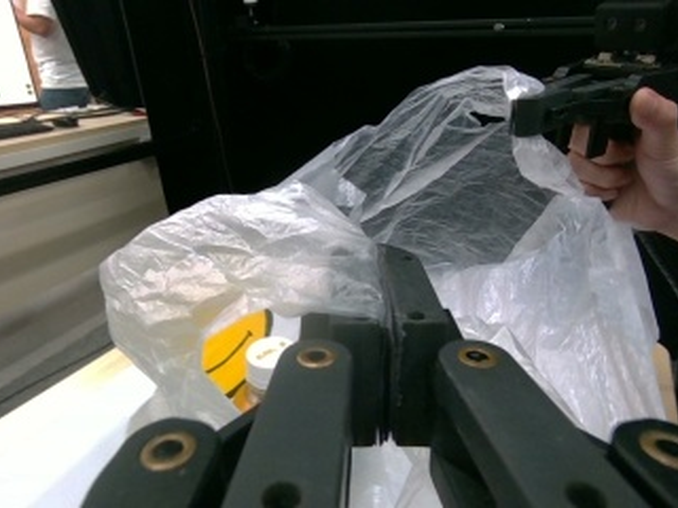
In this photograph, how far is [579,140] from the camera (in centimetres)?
32.8

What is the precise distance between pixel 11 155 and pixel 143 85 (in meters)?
0.436

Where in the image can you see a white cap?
(268, 358)

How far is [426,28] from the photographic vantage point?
3.962 feet

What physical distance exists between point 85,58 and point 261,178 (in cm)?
95.8

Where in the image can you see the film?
(301,244)

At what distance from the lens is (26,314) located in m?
1.806

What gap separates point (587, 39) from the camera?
107.3cm

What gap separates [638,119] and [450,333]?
0.274 m

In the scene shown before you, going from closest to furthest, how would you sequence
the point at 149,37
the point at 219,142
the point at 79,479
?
the point at 79,479, the point at 149,37, the point at 219,142

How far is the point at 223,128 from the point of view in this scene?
1.521 meters

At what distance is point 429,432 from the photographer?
0.266ft

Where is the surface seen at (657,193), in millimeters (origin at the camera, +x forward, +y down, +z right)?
(325, -42, 222)

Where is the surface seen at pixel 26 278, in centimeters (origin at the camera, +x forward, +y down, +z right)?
(148.6, 8.1, -103.6)

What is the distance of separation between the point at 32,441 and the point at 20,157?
1.209 m

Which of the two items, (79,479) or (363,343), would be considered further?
(79,479)

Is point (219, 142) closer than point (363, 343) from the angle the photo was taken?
No

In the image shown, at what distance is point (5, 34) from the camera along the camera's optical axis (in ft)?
4.770

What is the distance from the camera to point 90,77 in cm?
191.7
